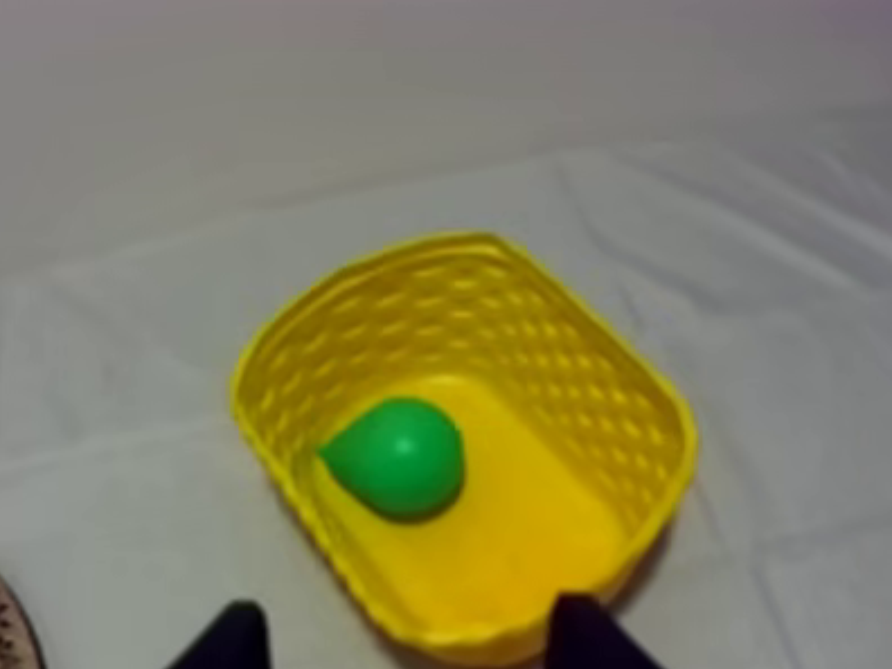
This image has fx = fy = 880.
Operator: Depth estimate for the yellow basket, please. Report lengths in mm. Digits only.
Robot: 512
Operator: Would a 110 mm slot accommodate the pear widthwise?
Robot: Yes
